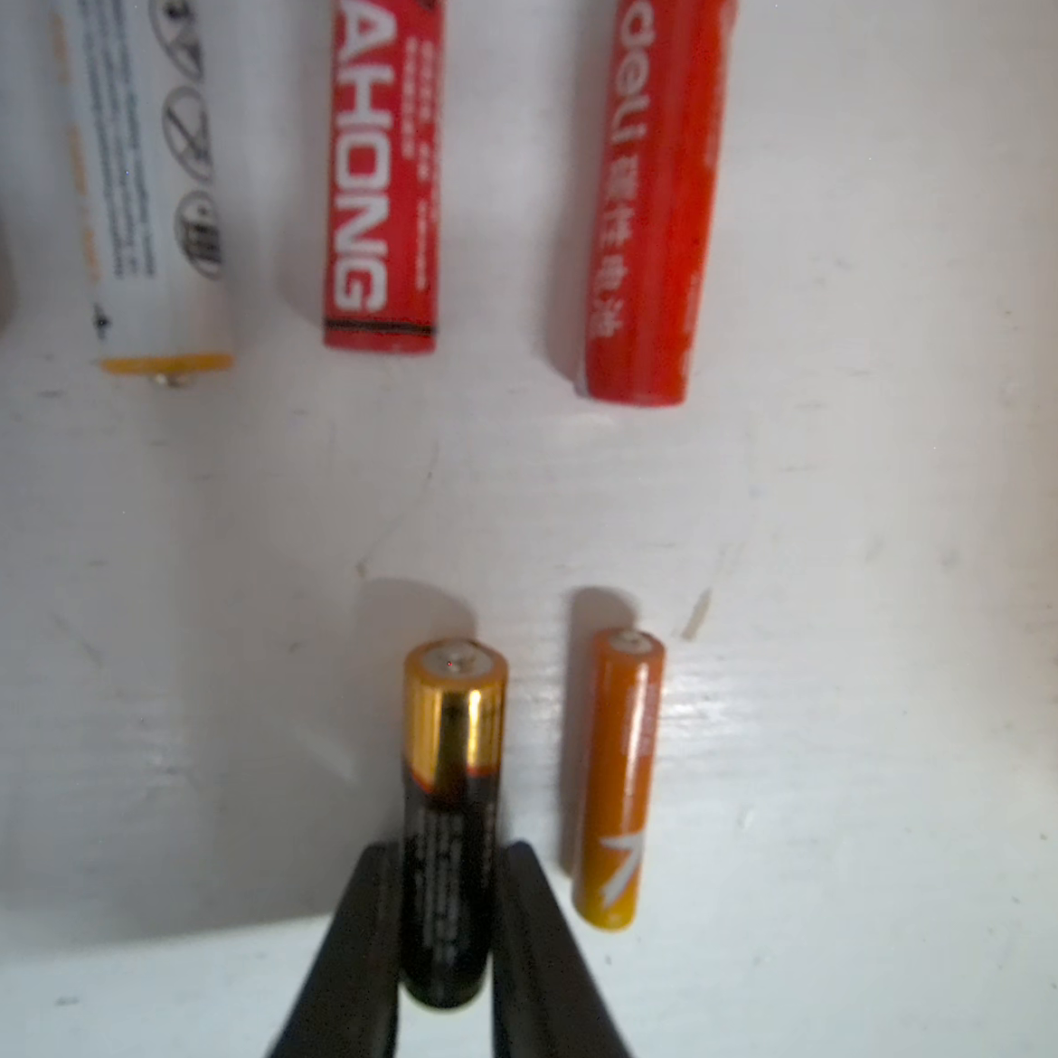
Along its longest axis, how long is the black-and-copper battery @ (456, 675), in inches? Approximately 1.9 in.
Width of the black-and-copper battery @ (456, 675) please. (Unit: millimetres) Approximately 12 mm.
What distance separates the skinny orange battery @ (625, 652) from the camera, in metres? Approximately 0.084 m.
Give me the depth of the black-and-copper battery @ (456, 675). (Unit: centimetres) Approximately 7.8 cm.
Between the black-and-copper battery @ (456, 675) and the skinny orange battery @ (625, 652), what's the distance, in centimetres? Approximately 2.4 cm.
